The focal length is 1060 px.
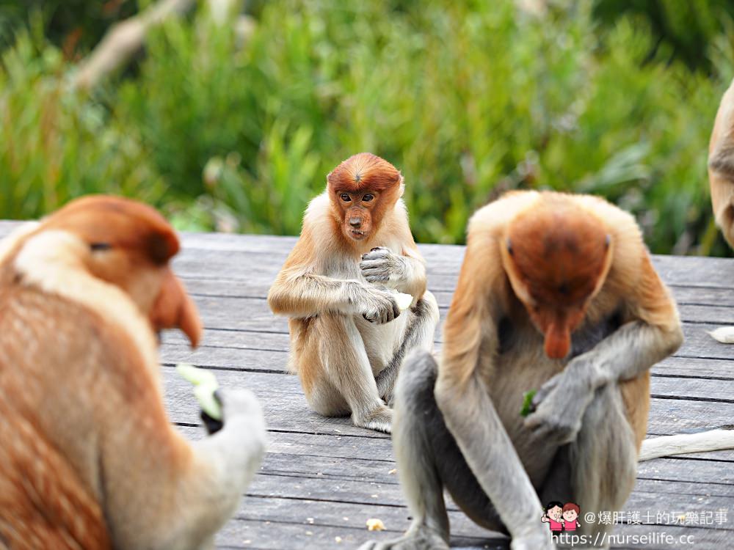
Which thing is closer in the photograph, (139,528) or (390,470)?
(139,528)

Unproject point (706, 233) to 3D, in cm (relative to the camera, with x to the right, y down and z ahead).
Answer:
(250, -31, 783)

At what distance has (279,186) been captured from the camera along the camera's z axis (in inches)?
296

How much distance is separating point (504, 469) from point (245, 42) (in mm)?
8266

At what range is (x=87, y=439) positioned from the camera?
87.2 inches

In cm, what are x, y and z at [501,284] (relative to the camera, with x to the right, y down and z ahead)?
(35, 3, 275)

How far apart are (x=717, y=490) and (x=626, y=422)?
88 centimetres

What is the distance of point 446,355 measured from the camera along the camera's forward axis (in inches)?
110

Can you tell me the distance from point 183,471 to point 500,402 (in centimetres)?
98

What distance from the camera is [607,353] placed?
9.07ft

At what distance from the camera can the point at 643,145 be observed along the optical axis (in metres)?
8.30

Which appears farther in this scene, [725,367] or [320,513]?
[725,367]

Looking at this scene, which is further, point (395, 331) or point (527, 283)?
point (395, 331)

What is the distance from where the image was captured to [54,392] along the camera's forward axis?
2217mm

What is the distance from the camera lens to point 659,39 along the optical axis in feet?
40.1

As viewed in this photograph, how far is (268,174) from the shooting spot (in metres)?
7.68

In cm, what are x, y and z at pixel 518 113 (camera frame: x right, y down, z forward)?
(120, -128, 844)

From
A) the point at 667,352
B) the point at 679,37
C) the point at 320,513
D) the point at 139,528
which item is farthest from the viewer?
the point at 679,37

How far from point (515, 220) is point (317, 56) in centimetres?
713

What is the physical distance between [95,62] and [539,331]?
32.5 feet

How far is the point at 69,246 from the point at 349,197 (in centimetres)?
182

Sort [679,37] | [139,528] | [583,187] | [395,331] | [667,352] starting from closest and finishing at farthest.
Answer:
1. [139,528]
2. [667,352]
3. [395,331]
4. [583,187]
5. [679,37]

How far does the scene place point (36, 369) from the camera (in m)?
2.23
